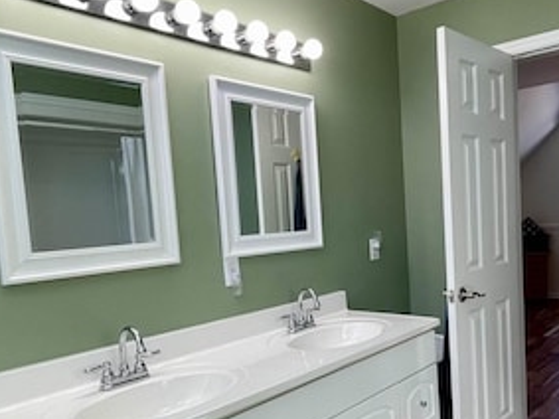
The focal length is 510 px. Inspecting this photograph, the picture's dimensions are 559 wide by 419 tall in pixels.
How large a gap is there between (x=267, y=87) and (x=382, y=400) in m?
1.31

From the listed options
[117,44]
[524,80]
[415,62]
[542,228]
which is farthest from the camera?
[542,228]

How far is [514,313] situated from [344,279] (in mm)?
887

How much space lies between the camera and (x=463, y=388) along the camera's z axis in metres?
2.00

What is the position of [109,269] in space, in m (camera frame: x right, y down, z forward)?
(-0.51, 0.20, 1.73)

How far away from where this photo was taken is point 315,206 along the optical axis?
232 centimetres

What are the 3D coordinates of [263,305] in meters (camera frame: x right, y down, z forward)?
(-0.04, 0.41, 2.12)

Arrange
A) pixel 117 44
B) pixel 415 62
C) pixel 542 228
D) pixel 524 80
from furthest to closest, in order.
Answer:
pixel 542 228, pixel 524 80, pixel 415 62, pixel 117 44

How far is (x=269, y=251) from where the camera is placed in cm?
213

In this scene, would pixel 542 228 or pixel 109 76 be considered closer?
pixel 109 76

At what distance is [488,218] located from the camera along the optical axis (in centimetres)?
220

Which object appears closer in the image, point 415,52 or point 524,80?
point 415,52

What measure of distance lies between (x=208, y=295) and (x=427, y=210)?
4.47 feet

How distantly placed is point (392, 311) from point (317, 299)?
2.06 ft

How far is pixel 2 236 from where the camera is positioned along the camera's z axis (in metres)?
1.56

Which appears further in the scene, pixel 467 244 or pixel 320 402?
pixel 467 244

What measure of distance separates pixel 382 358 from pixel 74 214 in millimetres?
1101

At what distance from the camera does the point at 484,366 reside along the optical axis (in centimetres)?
211

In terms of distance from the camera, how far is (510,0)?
2388 mm

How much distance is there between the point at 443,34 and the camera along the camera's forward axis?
78.4 inches

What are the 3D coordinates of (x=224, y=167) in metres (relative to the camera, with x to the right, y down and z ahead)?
(-0.18, -0.15, 2.01)

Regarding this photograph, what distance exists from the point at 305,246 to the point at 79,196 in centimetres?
92

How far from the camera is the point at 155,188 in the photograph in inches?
73.1
